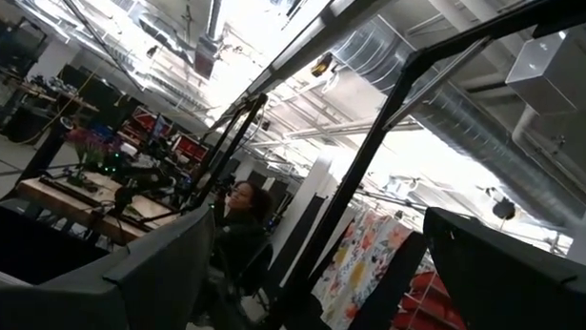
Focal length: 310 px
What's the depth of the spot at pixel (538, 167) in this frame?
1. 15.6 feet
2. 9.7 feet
2
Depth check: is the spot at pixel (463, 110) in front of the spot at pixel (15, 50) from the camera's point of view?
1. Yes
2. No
1
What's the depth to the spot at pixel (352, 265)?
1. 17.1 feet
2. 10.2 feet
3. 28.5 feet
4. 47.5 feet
2
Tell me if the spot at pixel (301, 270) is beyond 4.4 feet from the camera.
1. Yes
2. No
2
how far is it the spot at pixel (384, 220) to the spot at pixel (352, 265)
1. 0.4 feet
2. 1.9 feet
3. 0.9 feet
2
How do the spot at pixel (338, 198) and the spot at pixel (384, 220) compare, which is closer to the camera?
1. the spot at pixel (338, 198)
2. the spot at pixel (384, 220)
1
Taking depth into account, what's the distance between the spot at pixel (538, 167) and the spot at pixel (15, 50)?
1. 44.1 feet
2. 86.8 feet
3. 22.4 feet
3
